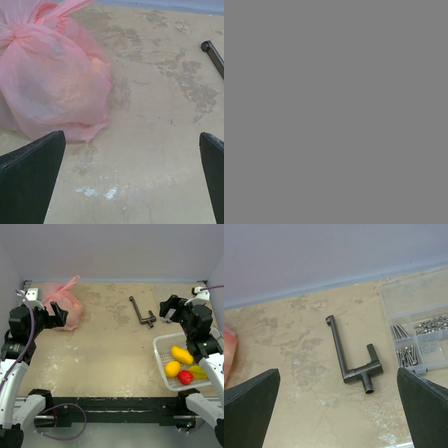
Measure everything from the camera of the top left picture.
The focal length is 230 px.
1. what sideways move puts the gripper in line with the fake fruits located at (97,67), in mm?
left: 74 mm
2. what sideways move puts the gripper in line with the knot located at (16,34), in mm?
left: 181 mm
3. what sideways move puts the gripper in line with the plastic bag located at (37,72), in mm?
left: 146 mm
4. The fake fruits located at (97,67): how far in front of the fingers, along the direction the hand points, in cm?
approx. 23.7 cm
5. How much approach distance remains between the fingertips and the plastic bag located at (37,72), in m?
approx. 0.171 m
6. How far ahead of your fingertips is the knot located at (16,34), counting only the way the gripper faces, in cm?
approx. 21.7 cm
